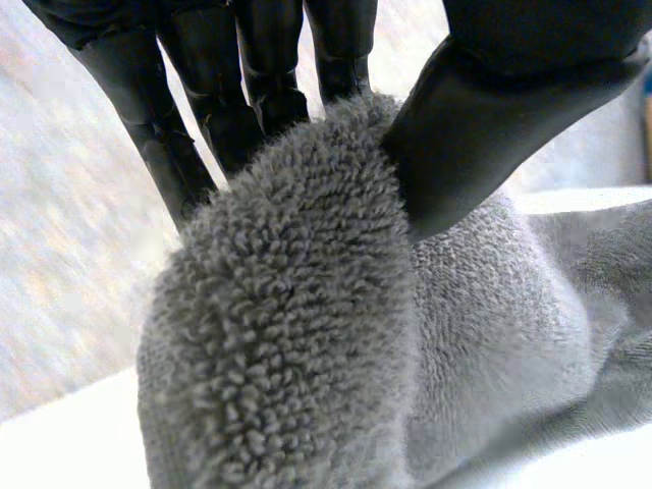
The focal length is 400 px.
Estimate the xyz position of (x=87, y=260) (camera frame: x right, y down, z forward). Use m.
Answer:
(-0.307, 0.016, 0.508)

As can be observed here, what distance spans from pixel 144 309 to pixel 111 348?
6.4cm

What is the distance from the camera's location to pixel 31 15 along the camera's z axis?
0.466 meters

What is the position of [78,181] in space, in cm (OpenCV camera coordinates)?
(-31.2, -8.3, 49.9)

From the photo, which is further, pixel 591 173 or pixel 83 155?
pixel 591 173

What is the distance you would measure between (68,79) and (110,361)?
0.361 meters

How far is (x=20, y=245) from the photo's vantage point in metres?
0.474

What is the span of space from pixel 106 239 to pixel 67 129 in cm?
14.2

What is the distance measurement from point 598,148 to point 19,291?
129.8cm

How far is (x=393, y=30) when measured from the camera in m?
0.726

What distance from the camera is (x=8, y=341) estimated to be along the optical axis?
47.3 centimetres

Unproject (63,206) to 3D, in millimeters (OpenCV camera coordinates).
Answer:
(-327, -52, 492)

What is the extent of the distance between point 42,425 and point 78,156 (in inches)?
12.74

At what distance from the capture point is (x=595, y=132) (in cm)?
106.5

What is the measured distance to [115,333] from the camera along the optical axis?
20.81 inches

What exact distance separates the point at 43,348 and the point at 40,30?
38.5 cm

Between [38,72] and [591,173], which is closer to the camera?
[38,72]

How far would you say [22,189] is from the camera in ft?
1.547

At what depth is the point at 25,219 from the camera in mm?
474

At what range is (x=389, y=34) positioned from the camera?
0.721 m

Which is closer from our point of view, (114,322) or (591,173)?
(114,322)
